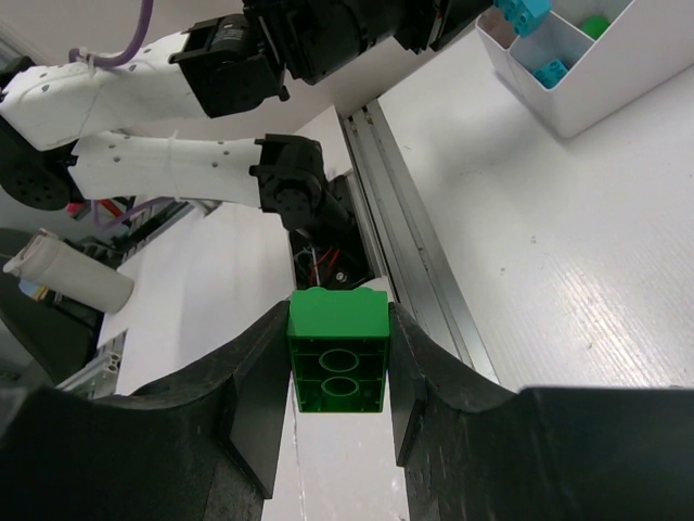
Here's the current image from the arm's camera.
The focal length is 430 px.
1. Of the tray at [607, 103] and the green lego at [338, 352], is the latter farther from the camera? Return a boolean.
false
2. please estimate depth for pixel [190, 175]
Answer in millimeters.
452 millimeters from the camera.
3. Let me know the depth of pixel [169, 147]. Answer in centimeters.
It's 44.9 centimeters away.
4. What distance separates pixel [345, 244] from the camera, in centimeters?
53.5 centimeters from the camera.
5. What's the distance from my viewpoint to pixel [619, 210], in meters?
It's roughly 0.370 meters from the lens.
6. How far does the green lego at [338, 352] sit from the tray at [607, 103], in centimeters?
Best guess: 41.0 centimeters.
